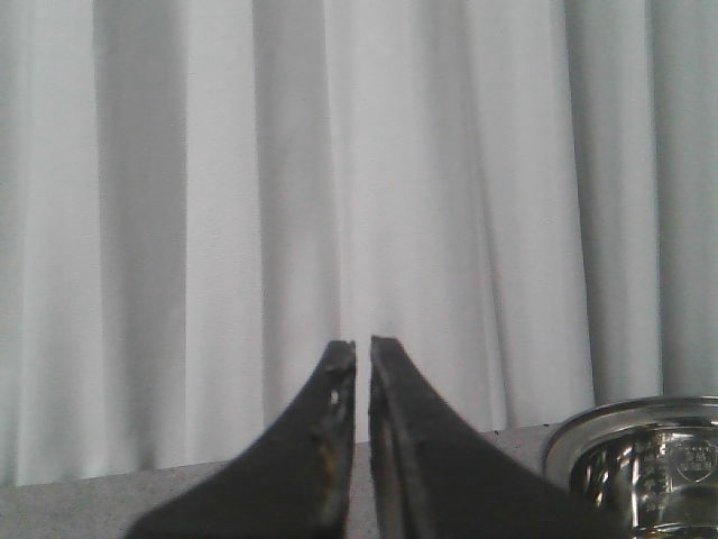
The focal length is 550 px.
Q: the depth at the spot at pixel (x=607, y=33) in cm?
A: The estimated depth of the spot at pixel (x=607, y=33) from the camera is 67.0 cm.
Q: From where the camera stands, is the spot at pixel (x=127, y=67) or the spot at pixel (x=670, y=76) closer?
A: In the depth comparison of the spot at pixel (x=127, y=67) and the spot at pixel (x=670, y=76), the closer one is the spot at pixel (x=127, y=67).
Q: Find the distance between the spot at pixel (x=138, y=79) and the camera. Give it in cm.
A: Looking through the camera, the spot at pixel (x=138, y=79) is about 61.0 cm away.
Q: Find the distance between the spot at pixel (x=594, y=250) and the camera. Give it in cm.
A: The spot at pixel (x=594, y=250) is at a depth of 70.6 cm.
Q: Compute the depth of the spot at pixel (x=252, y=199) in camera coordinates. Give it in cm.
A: Along the camera's viewing axis, the spot at pixel (x=252, y=199) is 62.0 cm out.
